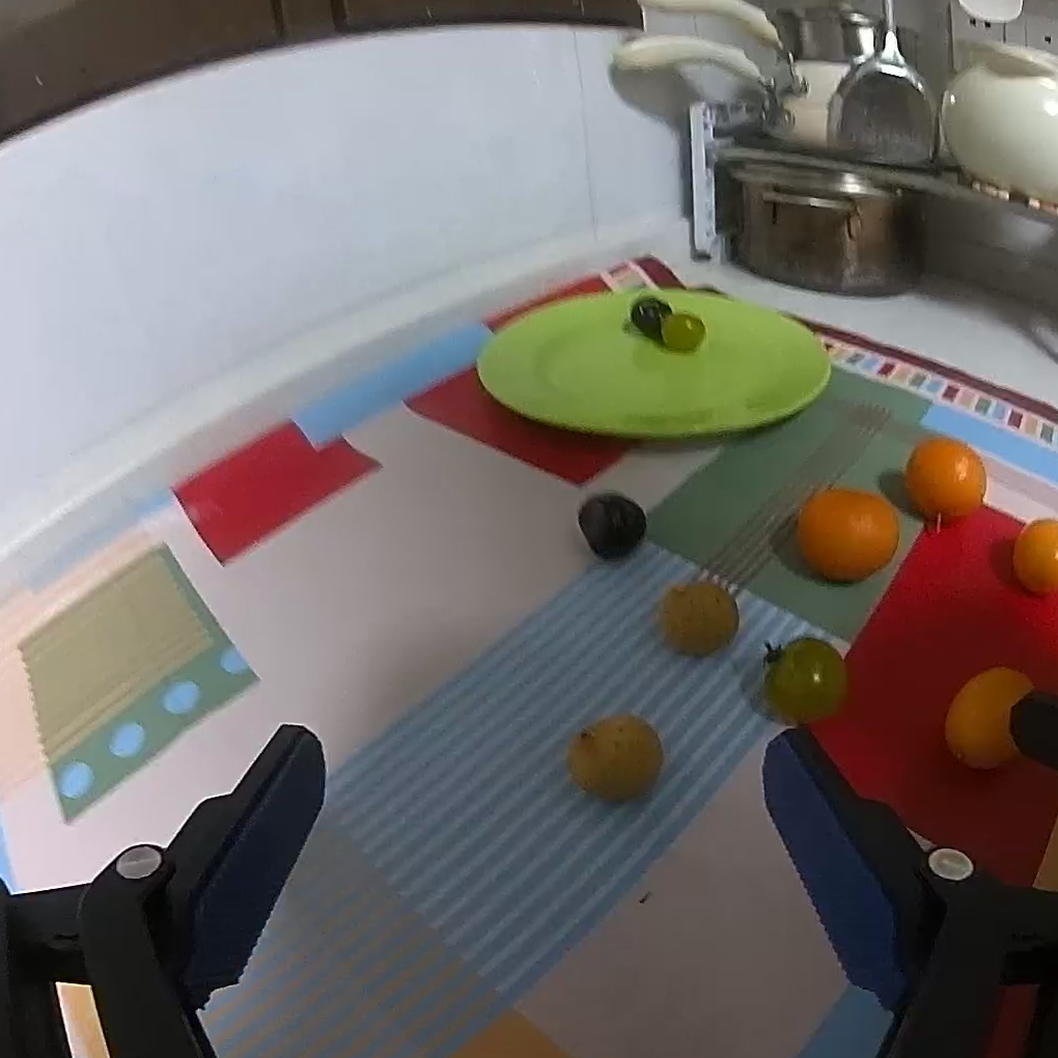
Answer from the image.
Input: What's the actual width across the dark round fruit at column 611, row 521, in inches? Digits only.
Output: 1
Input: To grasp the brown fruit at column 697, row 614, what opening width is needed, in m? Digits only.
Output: 0.03
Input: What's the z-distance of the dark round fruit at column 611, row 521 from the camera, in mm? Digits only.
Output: 256
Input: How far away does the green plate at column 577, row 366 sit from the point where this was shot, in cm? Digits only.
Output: 40
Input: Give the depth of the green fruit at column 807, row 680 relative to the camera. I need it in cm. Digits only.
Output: 19
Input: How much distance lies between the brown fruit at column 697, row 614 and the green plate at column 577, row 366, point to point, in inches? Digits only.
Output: 9
